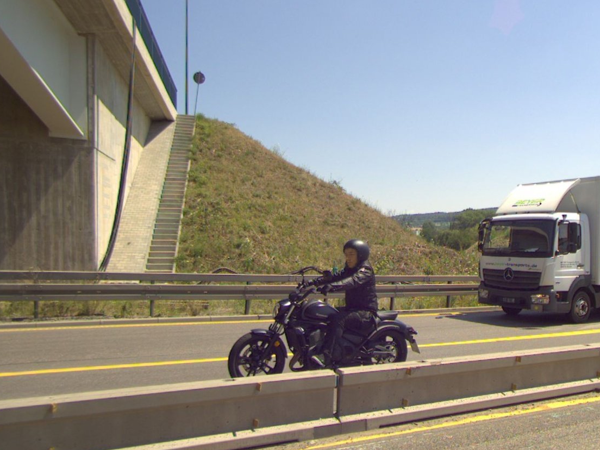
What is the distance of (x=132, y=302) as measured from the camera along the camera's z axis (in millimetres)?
12961

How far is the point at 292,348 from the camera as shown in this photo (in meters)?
5.93

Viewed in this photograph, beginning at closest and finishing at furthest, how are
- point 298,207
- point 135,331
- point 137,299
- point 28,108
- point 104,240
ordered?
1. point 135,331
2. point 137,299
3. point 28,108
4. point 104,240
5. point 298,207

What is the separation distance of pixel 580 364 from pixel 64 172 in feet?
46.9

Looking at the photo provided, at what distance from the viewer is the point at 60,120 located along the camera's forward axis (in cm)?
1541

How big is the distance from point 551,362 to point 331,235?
16019mm

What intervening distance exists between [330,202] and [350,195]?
1.94 m

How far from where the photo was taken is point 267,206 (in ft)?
70.9

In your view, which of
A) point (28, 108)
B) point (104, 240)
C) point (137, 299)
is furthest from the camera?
point (104, 240)

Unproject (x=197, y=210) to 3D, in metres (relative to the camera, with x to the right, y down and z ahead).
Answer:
(-3.61, -0.47, 20.14)

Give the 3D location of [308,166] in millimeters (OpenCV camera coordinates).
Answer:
(500, -2786, 26967)

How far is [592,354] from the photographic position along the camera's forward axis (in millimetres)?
5667

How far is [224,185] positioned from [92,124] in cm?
628

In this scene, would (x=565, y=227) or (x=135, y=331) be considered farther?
(x=565, y=227)

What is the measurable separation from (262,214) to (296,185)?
346 cm

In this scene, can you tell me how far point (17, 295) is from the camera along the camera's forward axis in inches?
417

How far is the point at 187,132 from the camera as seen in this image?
25321mm

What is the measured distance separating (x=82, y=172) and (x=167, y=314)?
22.4 feet

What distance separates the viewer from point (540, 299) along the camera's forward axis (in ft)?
38.3

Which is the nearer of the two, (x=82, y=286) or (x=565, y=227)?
(x=82, y=286)

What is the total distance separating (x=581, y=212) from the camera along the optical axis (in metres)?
12.1

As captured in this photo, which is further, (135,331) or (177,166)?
(177,166)

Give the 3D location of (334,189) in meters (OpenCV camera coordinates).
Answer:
(1.65, -1.57, 24.87)
